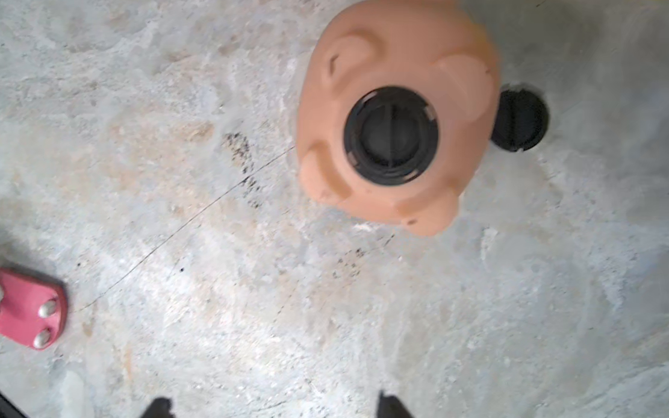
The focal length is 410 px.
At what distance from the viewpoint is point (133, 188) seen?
299 millimetres

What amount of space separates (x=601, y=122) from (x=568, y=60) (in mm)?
43

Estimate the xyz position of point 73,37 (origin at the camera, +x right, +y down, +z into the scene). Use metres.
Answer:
(-0.213, -0.131, 0.294)

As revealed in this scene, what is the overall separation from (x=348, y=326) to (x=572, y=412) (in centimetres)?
15.0

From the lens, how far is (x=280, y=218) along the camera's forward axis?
29.8cm

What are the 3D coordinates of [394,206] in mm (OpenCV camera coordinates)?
(27, -2, 204)

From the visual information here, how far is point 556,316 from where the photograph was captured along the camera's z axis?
300mm

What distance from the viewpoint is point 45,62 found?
29.6cm

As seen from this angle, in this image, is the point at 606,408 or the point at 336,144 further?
the point at 606,408

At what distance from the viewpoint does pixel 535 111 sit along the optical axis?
286 millimetres

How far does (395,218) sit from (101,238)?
9.33 inches

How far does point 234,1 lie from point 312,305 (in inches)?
8.62

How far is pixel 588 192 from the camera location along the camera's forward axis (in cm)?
29.5

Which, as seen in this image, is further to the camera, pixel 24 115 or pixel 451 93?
pixel 24 115

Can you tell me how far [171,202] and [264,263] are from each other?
84 millimetres

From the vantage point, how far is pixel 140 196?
0.30m

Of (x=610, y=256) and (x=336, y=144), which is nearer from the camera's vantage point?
(x=336, y=144)

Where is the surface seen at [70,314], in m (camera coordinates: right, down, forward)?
(-0.218, 0.081, 0.307)

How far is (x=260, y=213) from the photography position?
0.980ft

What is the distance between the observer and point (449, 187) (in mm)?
205

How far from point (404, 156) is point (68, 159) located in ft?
0.88
